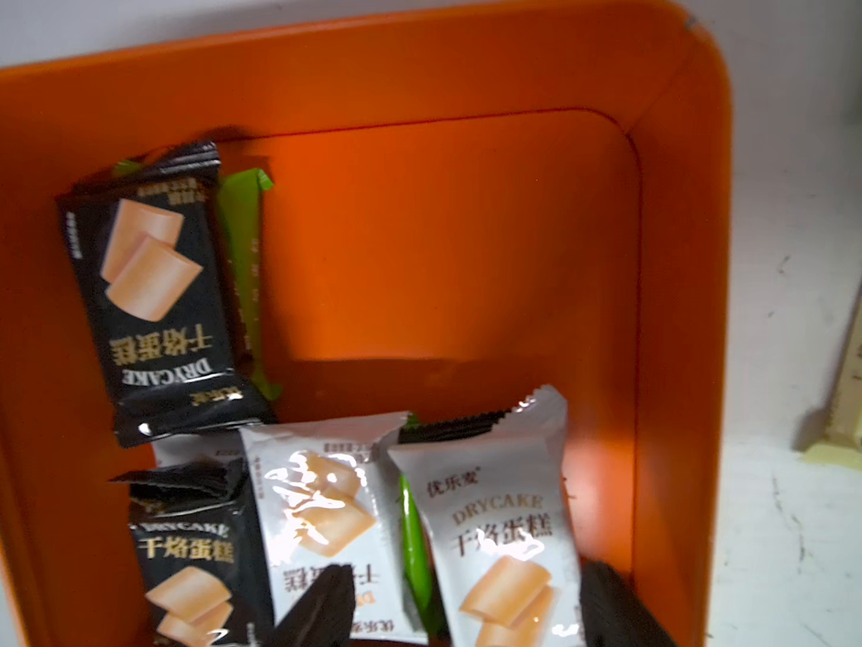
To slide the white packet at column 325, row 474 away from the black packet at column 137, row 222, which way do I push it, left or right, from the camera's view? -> right
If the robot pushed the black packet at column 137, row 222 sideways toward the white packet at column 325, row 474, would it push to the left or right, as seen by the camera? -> right
